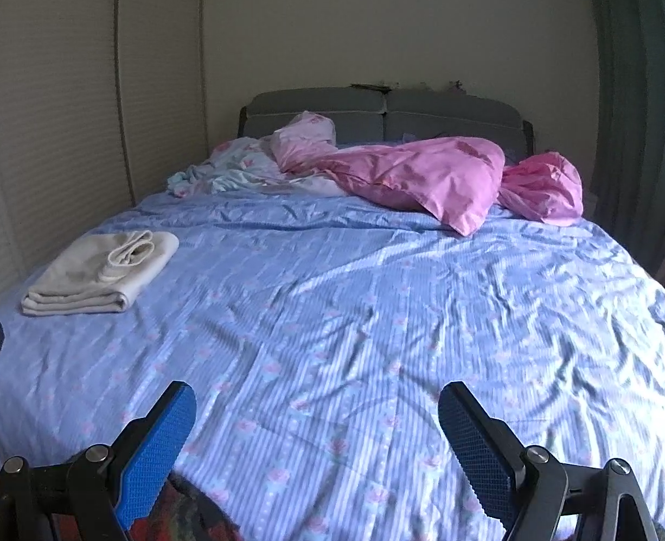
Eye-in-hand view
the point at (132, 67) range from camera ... 141.2 cm
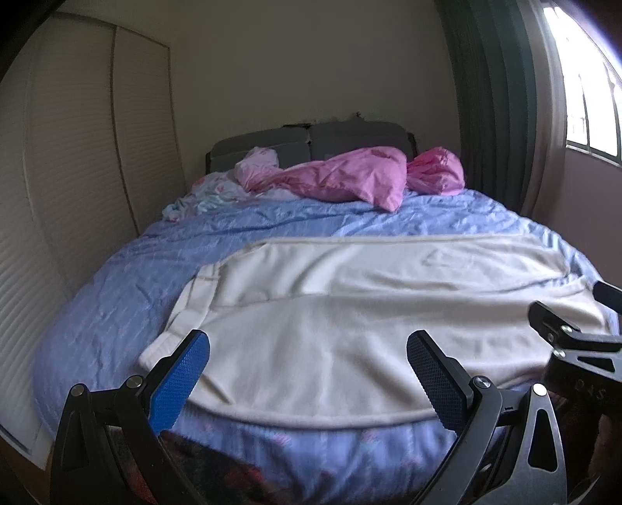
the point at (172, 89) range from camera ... 170.4 cm
